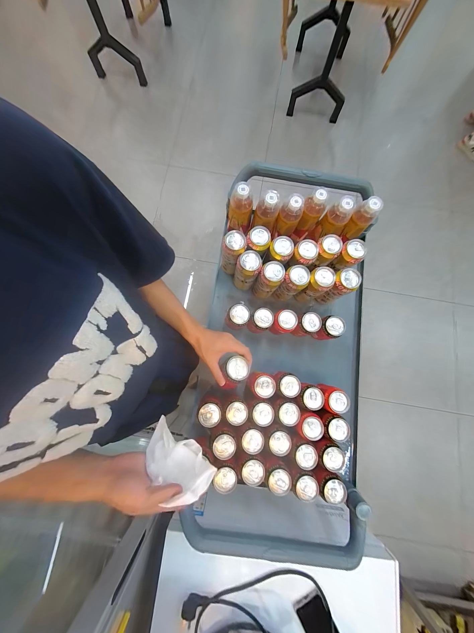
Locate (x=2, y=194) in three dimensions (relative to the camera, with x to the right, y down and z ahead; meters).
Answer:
(-0.178, -0.093, 0.159)

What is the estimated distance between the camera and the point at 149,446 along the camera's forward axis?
1.254 ft

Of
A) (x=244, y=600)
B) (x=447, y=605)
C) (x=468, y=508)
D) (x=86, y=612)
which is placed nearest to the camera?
(x=86, y=612)

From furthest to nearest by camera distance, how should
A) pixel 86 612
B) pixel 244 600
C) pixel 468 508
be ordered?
pixel 468 508 → pixel 244 600 → pixel 86 612

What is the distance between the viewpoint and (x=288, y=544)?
471 millimetres

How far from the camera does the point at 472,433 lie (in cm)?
138.8

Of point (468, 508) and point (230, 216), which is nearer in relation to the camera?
point (230, 216)

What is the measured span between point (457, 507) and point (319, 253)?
1951 mm

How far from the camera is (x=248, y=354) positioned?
0.494 meters

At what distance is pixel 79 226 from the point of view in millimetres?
212

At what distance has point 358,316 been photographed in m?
0.638

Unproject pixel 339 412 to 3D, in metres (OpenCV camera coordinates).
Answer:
(0.262, 0.244, 0.534)

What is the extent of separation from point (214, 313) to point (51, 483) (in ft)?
1.621

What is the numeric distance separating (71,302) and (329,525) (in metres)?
0.952

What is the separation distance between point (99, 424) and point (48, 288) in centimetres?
22.3

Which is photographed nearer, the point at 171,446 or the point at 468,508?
the point at 171,446

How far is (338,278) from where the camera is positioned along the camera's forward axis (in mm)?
545

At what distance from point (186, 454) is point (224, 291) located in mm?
452

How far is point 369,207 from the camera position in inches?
21.87

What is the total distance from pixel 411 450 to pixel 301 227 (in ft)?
5.573

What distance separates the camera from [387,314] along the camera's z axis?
1.530 metres

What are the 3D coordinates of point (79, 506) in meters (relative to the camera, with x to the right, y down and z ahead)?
(-0.489, 0.589, 0.653)

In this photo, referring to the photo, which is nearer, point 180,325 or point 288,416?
point 180,325
